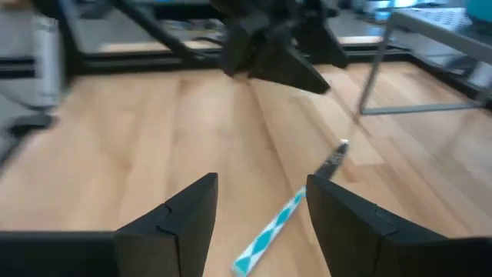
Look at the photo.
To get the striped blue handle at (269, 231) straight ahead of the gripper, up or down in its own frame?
down
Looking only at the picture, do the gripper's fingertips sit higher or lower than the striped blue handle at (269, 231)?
higher
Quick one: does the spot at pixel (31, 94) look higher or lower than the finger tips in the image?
higher
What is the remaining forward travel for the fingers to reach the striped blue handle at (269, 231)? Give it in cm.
10.1
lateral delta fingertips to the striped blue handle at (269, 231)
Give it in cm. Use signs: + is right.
1.4
